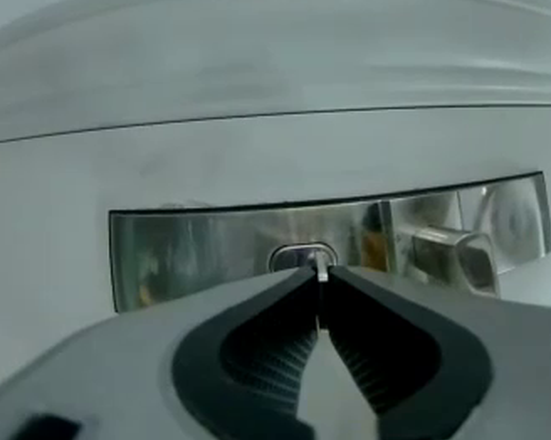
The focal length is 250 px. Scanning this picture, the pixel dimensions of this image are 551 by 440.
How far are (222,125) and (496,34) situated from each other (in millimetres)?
235

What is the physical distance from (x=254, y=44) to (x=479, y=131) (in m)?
0.176

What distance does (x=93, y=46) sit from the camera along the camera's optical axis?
0.441 ft

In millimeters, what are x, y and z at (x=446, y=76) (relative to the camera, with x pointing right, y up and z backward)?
(124, 99, -138)

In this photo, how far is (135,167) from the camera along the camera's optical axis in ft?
0.479

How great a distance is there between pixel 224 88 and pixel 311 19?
2.97 inches

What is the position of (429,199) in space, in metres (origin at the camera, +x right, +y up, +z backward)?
(0.096, 0.009, -0.143)

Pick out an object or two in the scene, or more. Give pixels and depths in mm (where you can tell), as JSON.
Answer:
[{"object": "plate", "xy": [190, 249], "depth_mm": 145}, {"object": "small silver key", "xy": [320, 262]}]

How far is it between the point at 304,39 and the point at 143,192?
139mm

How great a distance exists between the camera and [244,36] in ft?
0.437

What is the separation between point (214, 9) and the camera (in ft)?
0.427

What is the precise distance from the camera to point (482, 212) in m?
0.143

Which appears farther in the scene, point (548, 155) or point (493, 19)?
point (548, 155)

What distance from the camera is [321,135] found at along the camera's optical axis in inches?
5.60

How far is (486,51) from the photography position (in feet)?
0.423

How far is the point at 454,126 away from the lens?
144 millimetres
